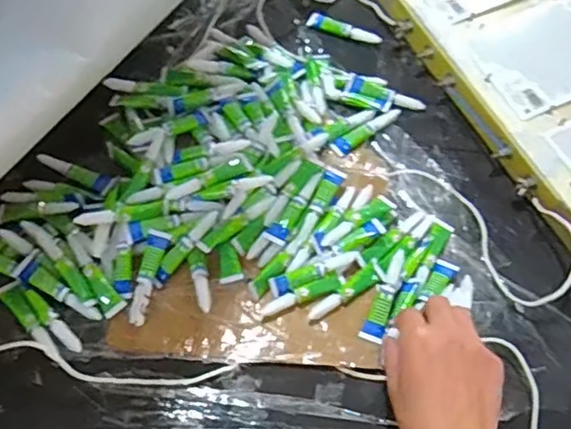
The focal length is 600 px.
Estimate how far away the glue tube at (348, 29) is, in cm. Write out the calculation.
Edges: (307, 18), (381, 43)
Real size ≈ 8.6 cm
Size in pixels = √((381 - 307)² + (43 - 18)²) = 78 px
Distance = focal length · real size / size in pixels = 600 · 8.6 / 78 = 66.2 cm
